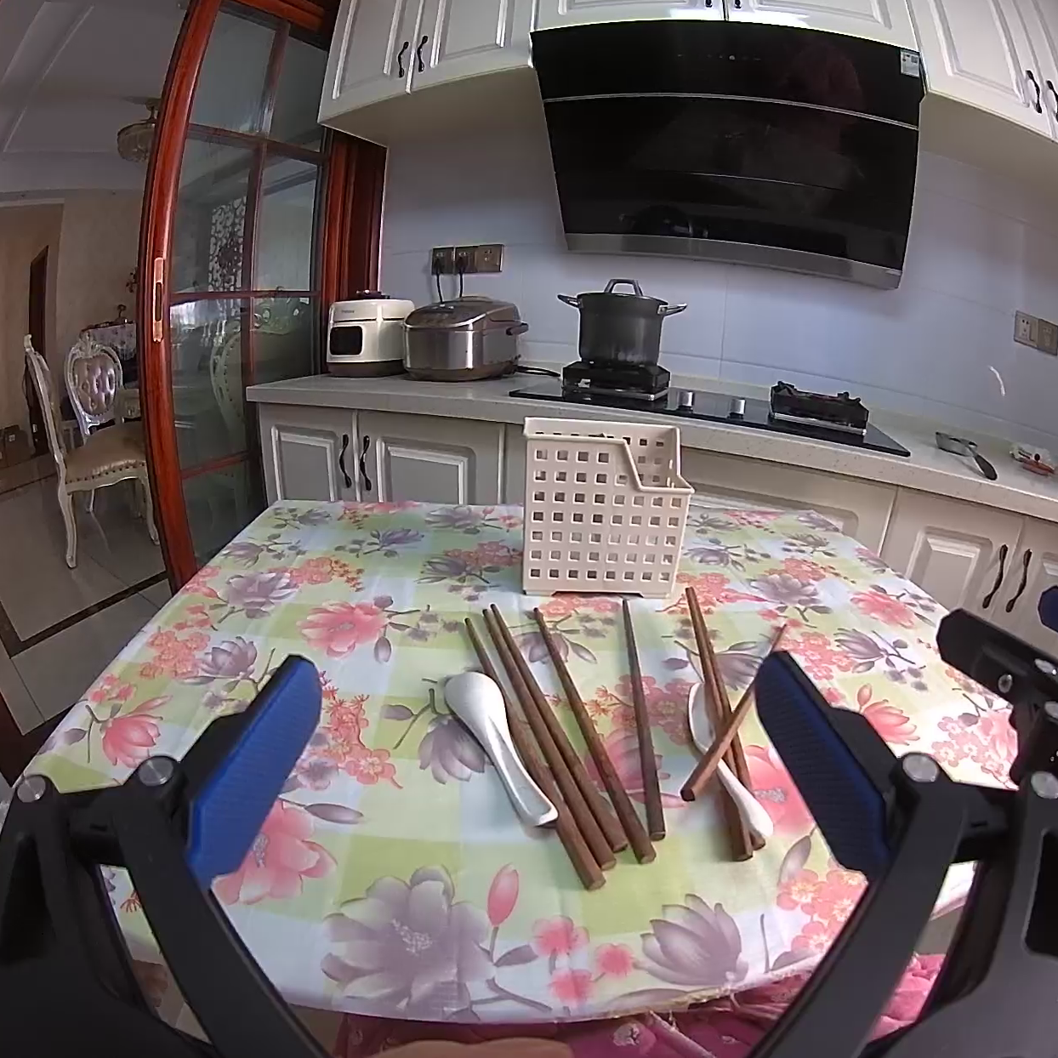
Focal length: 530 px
Which way does the pot at pixel <618, 327> need to move relative to the camera to reach the basket at pixel <609, 495>, farther or closer?
closer
I need the rice cooker at pixel <368, 322> at the basket at pixel <609, 495>. Do I move it left or right in the picture?
right
Is the pot at pixel <618, 327> to the right of the rice cooker at pixel <368, 322> or to the left of it, in the image?
right
To get to the rice cooker at pixel <368, 322>, what vertical direction in the photo does the basket at pixel <609, 495> need to move in?
up
